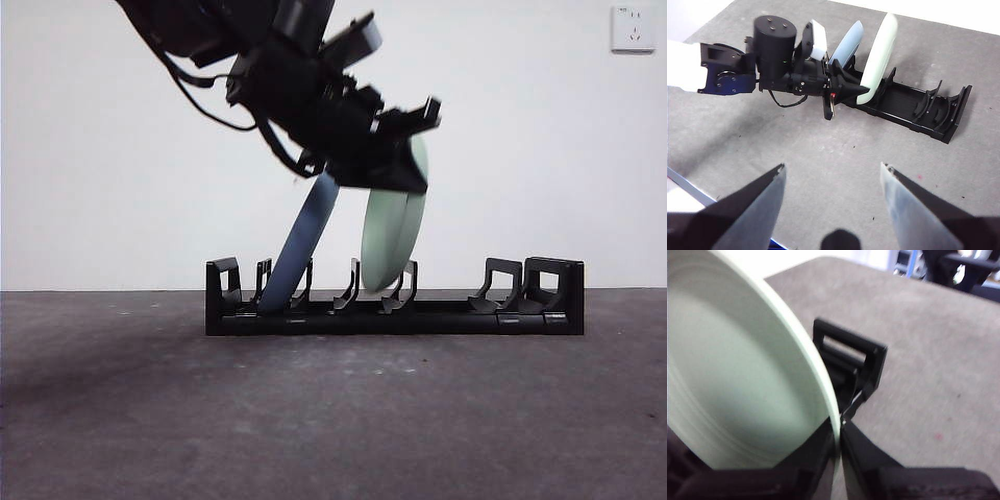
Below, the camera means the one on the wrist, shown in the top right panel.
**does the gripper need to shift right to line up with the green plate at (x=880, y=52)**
Yes

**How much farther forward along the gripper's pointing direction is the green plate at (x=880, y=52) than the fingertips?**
~33.0 centimeters

